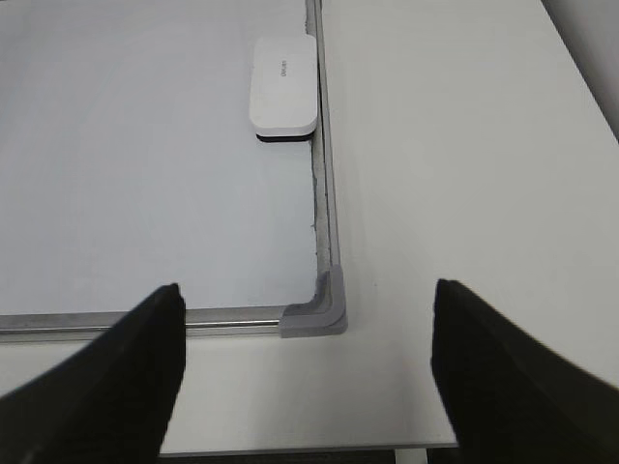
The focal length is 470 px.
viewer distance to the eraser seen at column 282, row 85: 44.6cm
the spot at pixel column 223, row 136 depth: 42.7cm
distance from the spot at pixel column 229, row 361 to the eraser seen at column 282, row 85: 25.6cm
